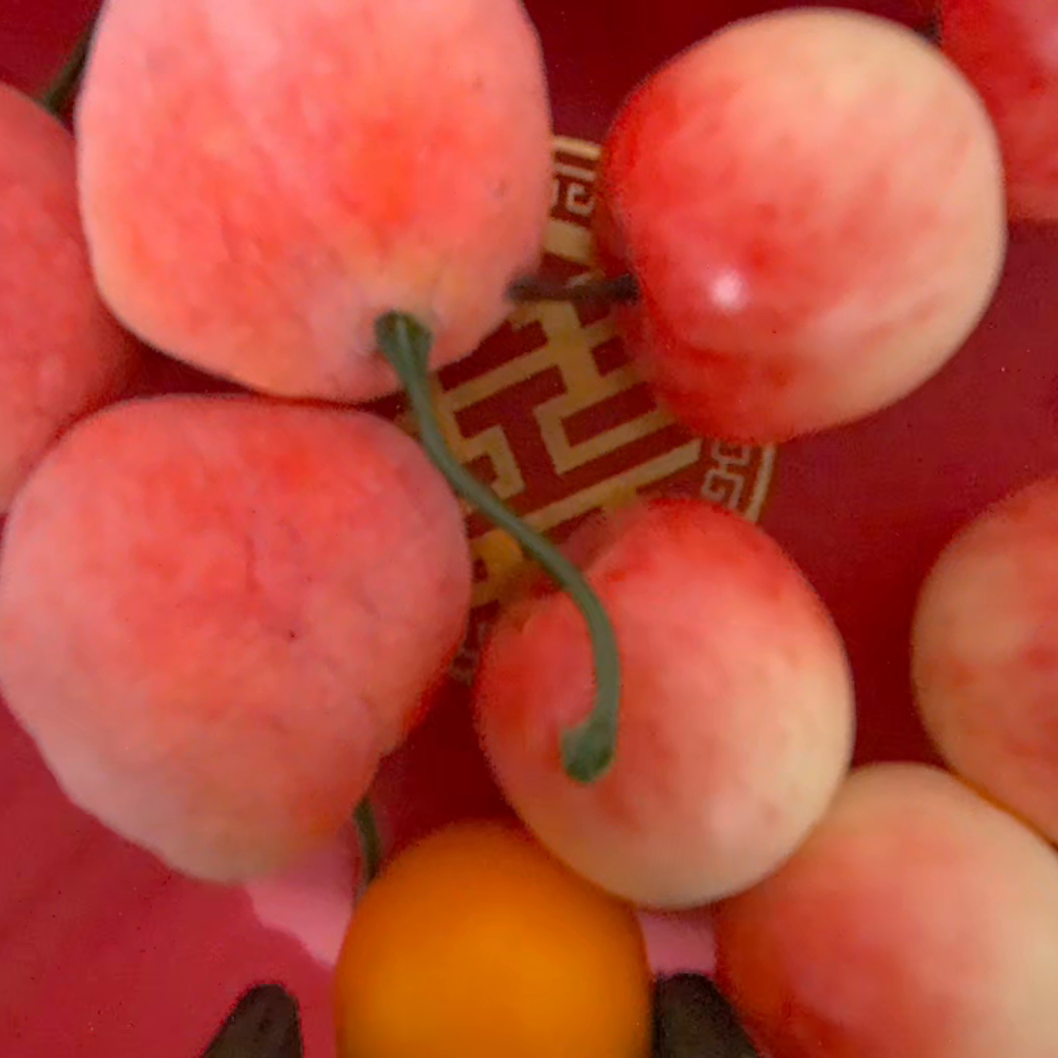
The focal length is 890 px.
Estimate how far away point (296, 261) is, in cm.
7.0
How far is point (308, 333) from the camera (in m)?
0.074
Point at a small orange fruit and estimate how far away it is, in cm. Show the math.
Location: (492, 962)
Endpoints: (335, 1012), (650, 1012)
Apparent size = 650 - 335 = 315 px
Real size ≈ 2.9 cm
Distance = focal length × real size / apparent size = 890 × 2.9 / 315 = 8.2 cm
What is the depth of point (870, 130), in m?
0.068
